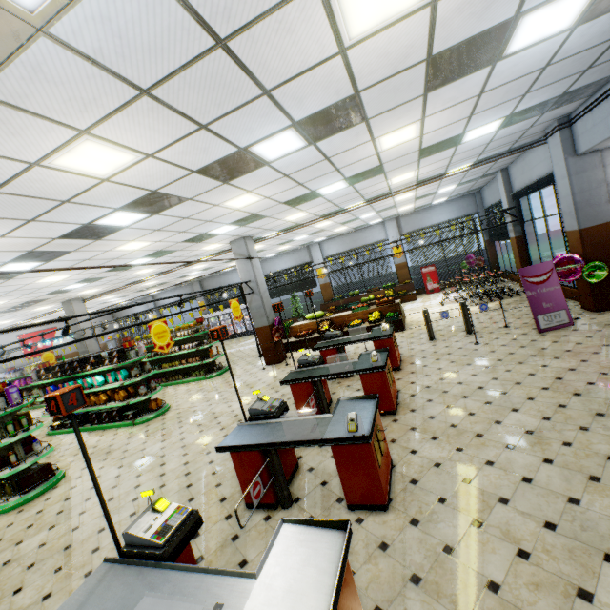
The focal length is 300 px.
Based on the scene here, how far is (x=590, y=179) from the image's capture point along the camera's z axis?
24.8ft

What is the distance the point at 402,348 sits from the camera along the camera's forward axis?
9484 millimetres

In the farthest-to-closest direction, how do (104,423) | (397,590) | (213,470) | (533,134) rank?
(104,423) → (533,134) → (213,470) → (397,590)

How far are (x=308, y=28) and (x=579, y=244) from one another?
8.81 metres

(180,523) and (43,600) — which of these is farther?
(43,600)

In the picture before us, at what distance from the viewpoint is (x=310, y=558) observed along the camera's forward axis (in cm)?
221

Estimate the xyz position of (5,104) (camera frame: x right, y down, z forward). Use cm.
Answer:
(-255, -170, 259)

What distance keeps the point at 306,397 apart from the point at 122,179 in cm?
492

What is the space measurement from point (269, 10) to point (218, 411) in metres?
8.33

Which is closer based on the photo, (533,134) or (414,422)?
(414,422)

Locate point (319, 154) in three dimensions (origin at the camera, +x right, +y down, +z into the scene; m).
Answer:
(0.27, -2.76, 5.60)

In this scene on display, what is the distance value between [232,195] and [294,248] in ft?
45.7

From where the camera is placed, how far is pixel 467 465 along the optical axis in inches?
156

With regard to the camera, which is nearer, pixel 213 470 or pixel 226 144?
pixel 226 144

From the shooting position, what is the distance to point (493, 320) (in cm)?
972

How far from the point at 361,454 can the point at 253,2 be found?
434cm

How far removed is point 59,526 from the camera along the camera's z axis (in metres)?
5.14

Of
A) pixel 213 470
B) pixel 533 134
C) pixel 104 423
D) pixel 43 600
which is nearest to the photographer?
pixel 43 600

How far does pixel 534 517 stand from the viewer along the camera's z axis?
10.0 feet

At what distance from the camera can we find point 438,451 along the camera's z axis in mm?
4387

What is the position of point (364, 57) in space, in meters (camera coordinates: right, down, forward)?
(0.64, -2.66, 3.28)

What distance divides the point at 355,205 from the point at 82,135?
8537mm

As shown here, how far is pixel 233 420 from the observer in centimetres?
755
